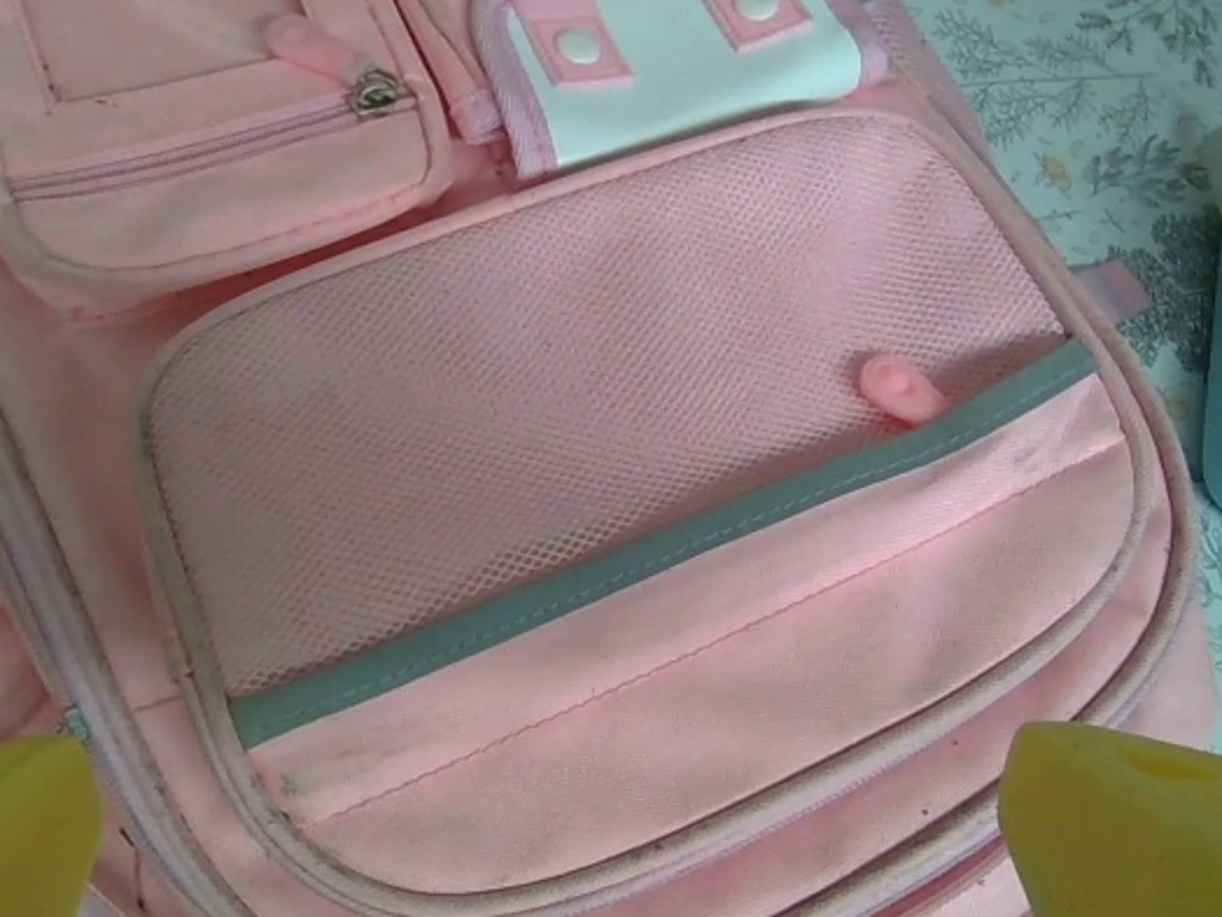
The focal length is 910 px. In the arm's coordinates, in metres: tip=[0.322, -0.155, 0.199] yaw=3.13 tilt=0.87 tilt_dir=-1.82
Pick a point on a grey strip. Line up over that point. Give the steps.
Grey strip: pixel (479, 628)
Where the gripper would land: (421, 786)
Gap right in the picture ≈ 0.011 m
Gap up in the picture ≈ 0.031 m
Picture right, in the arm's axes = (cos(yaw), sin(yaw)) = (cos(3.13), sin(3.13)) = (-1.000, 0.012)
Picture up, in the arm's axes = (-sin(yaw), cos(yaw)) = (-0.012, -1.000)
Move = gap right · picture right + gap up · picture up = 0.011 · (-1.000, 0.012) + 0.031 · (-0.012, -1.000) = (-0.011, -0.031) m
New position = tip + move = (0.322, -0.155) + (-0.011, -0.031) = (0.311, -0.186) m
Length of the move = √((-0.011)² + (-0.031)²) = 0.033 m
Already lined up (within 0.02 m)? 0.033 ≥ 0.02, so no
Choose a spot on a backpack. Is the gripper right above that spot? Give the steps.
Backpack: pixel (453, 367)
Where the gripper would land: (421, 786)
Gap right in the picture ≈ 0.005 m
Gap up in the picture ≈ 0.092 m
Picture right, in the arm's axes = (cos(yaw), sin(yaw)) = (cos(3.13), sin(3.13)) = (-1.000, 0.012)
Picture up, in the arm's axes = (-sin(yaw), cos(yaw)) = (-0.012, -1.000)
Move = gap right · picture right + gap up · picture up = 0.005 · (-1.000, 0.012) + 0.092 · (-0.012, -1.000) = (-0.006, -0.092) m
New position = tip + move = (0.322, -0.155) + (-0.006, -0.092) = (0.316, -0.247) m
Length of the move = √((-0.006)² + (-0.092)²) = 0.092 m
Lined up (within 0.02 m)? 0.092 ≥ 0.02, so no
